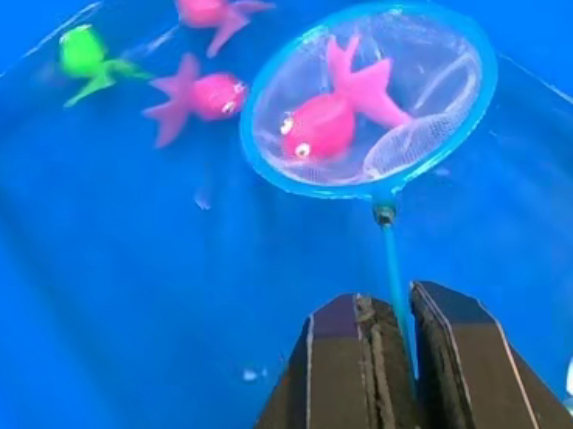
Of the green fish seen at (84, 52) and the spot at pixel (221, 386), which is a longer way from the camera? I'd go with the green fish seen at (84, 52).
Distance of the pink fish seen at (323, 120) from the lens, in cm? The pink fish seen at (323, 120) sits about 17.6 cm away.
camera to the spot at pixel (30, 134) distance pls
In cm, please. 25.9 cm.
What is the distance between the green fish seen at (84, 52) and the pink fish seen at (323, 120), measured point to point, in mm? Close to 130 mm.
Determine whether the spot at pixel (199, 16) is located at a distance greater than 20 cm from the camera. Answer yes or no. yes
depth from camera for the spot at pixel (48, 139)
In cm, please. The spot at pixel (48, 139) sits about 25.5 cm away.
